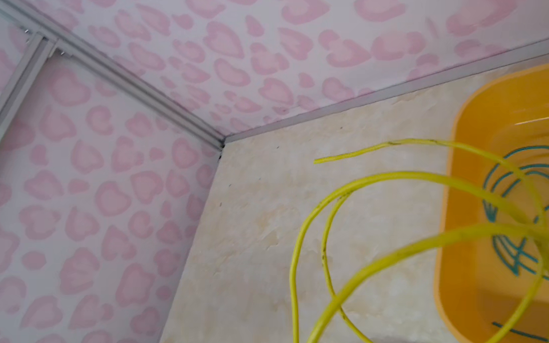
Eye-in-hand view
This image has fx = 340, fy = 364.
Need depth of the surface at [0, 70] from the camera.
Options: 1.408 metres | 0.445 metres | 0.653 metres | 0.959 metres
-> 0.653 metres
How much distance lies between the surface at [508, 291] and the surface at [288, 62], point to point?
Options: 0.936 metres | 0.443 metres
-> 0.443 metres
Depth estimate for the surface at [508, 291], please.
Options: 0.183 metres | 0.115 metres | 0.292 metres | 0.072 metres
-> 0.292 metres
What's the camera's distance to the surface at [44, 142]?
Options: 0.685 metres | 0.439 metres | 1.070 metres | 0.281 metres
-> 0.685 metres
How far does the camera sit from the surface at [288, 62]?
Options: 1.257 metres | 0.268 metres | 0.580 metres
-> 0.580 metres
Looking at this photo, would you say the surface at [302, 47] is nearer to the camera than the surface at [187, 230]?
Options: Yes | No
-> Yes
